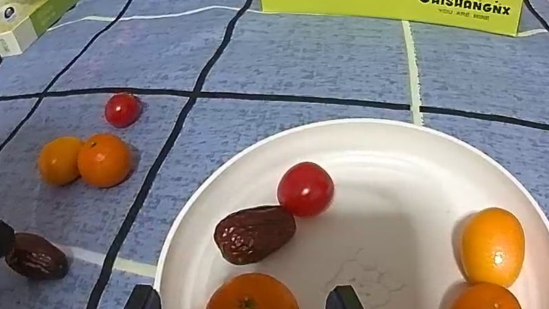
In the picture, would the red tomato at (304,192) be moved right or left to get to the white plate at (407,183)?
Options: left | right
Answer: right
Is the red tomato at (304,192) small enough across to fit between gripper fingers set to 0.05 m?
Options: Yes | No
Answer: Yes
